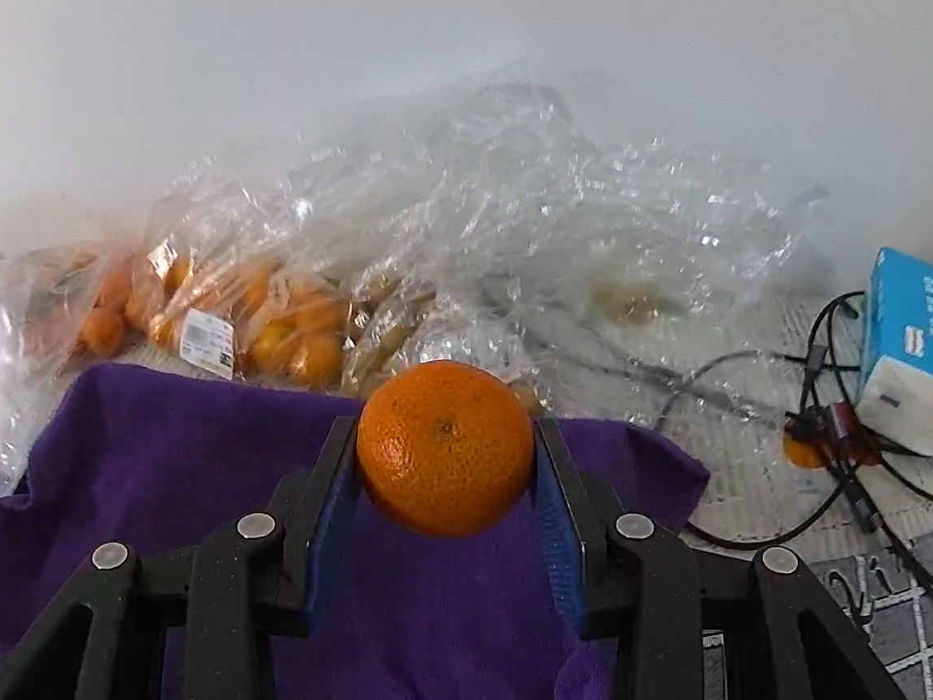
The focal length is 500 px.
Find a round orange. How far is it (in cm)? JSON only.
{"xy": [446, 448], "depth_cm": 10.0}
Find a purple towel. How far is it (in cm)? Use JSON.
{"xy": [177, 467], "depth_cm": 25.3}
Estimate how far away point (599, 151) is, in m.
0.252
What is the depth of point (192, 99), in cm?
32.0
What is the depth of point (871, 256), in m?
0.303
